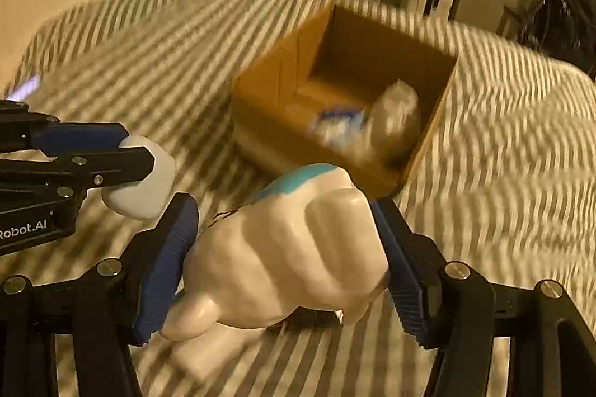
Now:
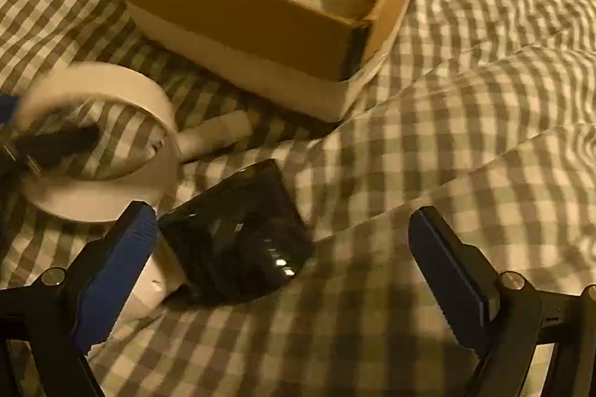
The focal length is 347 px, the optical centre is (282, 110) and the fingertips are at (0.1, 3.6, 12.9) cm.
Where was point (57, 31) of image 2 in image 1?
[170, 135]
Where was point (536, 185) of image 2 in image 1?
[488, 272]
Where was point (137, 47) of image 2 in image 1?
[232, 156]
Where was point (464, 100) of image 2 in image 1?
[455, 216]
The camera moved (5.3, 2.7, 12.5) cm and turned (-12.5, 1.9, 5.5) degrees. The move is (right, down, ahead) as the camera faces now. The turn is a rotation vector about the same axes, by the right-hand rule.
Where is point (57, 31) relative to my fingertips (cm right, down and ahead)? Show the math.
Same point in image 1: (170, 135)
Lens distortion: too large to triangulate
Depth by eye ~ 24.6 cm
Right of the camera ~ -19.4 cm
Down from the camera ~ -6.9 cm
Offset = (right, down, depth) - fingertips = (-19.4, -6.9, 24.6) - (0.1, 3.6, 12.9) = (-19.5, -10.5, 11.7) cm
Would the fingertips close on that exact spot? no
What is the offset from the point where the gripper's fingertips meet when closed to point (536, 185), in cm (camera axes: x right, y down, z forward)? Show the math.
Same point in image 1: (488, 272)
Lens distortion: too large to triangulate
Depth by eye ~ 12.1 cm
Right of the camera ~ 11.3 cm
Down from the camera ~ 3.3 cm
Offset = (right, down, depth) - fingertips = (11.3, 3.3, 12.1) - (0.1, 3.6, 12.9) = (11.2, -0.3, -0.8) cm
Would the fingertips close on that exact spot? no
